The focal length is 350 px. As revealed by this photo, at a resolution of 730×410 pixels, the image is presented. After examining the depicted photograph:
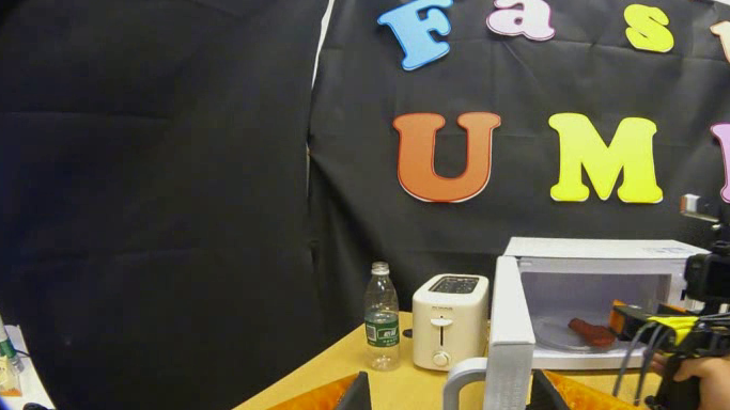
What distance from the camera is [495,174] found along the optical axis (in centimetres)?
86.6

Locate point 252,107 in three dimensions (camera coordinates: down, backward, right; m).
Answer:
(-0.299, -0.874, -0.321)

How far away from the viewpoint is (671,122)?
66.3cm

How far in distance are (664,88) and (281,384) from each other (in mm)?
1274

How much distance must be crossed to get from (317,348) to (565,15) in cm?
144.4

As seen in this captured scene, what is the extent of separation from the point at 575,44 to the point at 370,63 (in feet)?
2.133

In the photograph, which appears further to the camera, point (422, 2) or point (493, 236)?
point (422, 2)

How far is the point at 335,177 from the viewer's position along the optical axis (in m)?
0.977

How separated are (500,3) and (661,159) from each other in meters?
0.773

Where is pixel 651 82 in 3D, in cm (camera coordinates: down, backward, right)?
(-45.5, -69.6, 81.4)

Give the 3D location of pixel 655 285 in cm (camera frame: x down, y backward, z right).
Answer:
(15.4, -40.8, 48.4)

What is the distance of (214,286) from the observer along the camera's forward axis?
783mm

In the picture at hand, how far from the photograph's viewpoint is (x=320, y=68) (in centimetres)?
102.8

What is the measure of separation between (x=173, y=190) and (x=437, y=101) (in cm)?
75.9

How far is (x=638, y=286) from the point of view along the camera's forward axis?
1.521ft

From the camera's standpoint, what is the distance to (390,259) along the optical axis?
931 millimetres

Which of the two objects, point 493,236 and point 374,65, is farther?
point 374,65

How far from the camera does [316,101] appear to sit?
1020mm

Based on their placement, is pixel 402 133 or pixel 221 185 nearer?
pixel 221 185

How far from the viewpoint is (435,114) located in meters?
0.940

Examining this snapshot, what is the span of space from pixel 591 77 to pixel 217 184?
1.081 m
